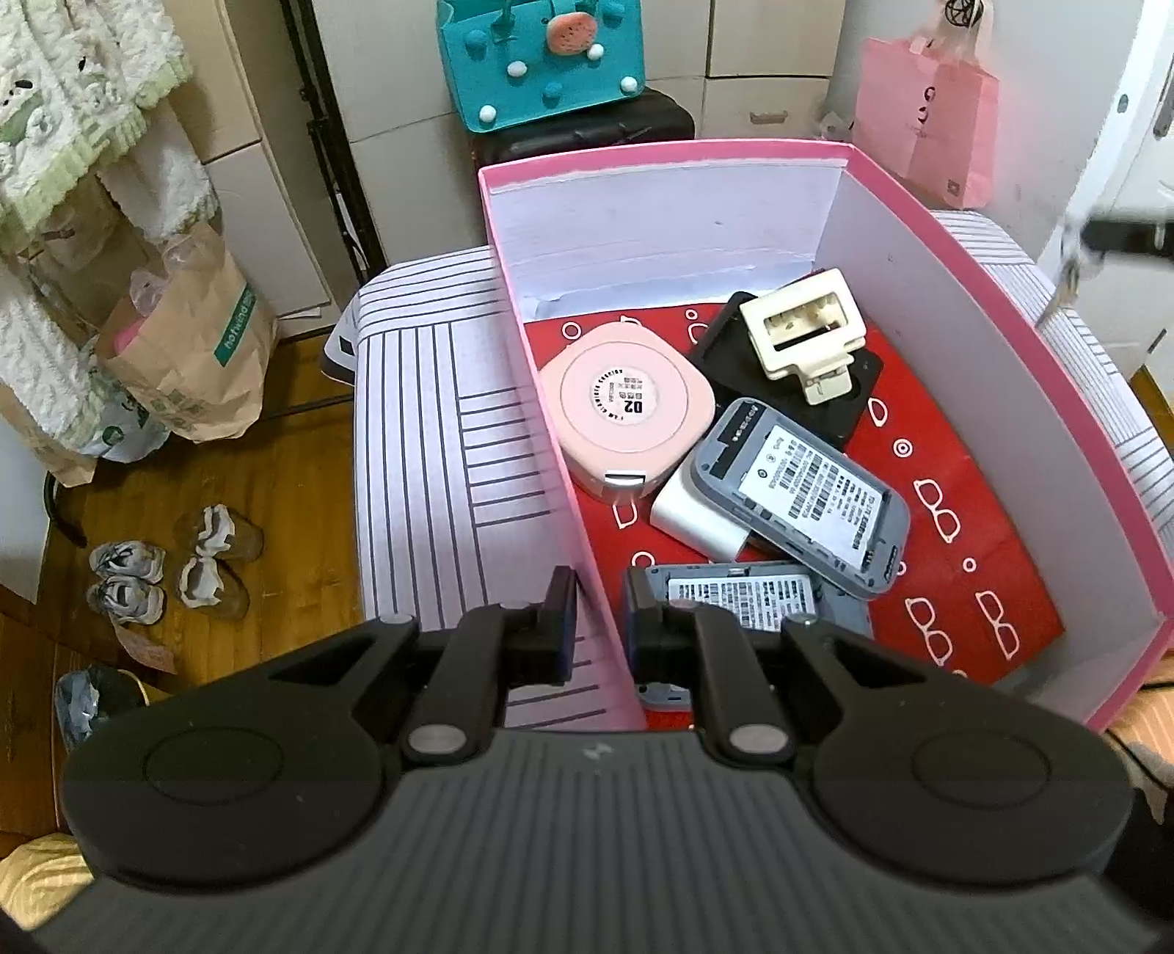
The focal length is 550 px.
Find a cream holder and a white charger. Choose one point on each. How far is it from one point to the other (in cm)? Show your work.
Cream holder: at (804, 331), depth ≈ 24.2 cm
White charger: at (694, 514), depth ≈ 22.0 cm
Offset across the image ≈ 10.1 cm
Depth offset = 24.2 - 22.0 = 2.2 cm
Straight-line distance = sqrt(offset across the image^2 + depth offset^2) = sqrt(10.1^2 + 2.2^2) = 10.3 cm
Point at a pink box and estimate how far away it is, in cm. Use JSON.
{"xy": [949, 248], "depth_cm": 20.9}
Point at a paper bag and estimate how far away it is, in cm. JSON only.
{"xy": [191, 353], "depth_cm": 73.9}
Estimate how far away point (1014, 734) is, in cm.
4.8
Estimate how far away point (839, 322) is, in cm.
23.3
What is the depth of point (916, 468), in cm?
23.4
